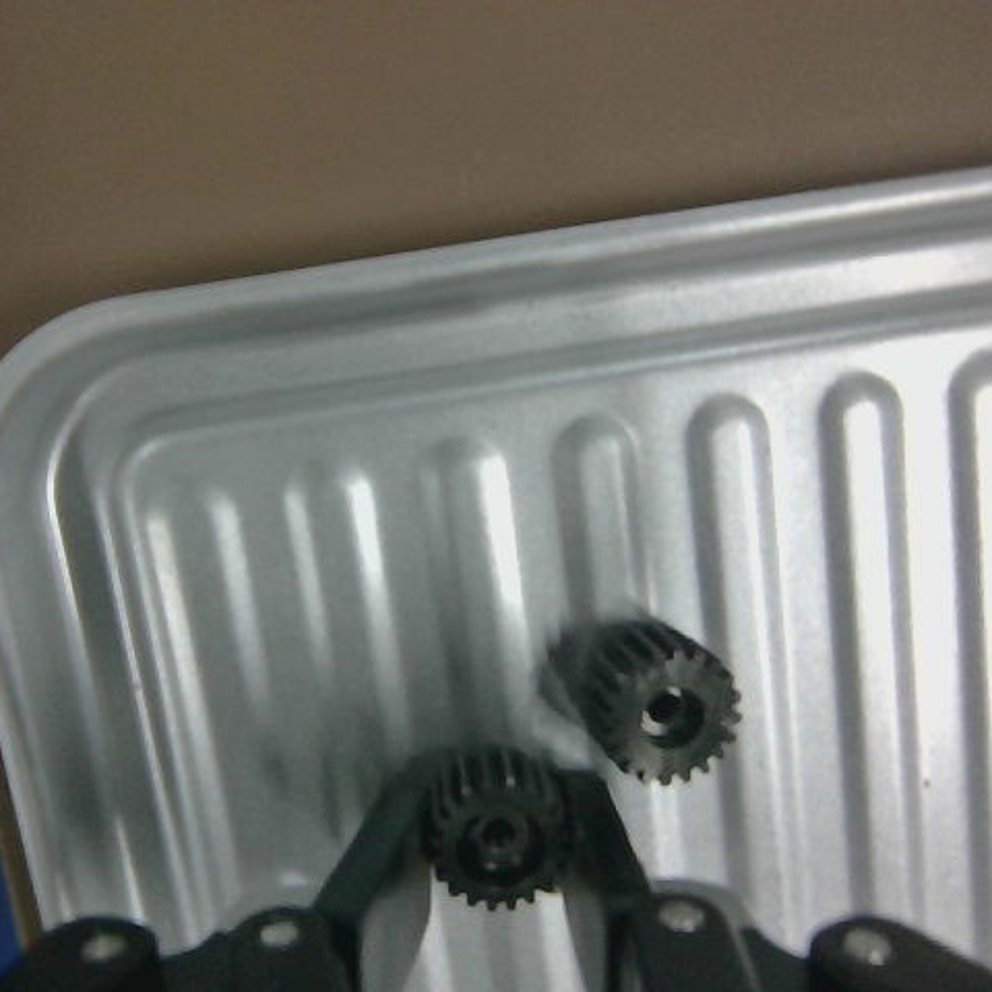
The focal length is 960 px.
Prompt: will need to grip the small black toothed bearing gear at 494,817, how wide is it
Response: 0.02 meters

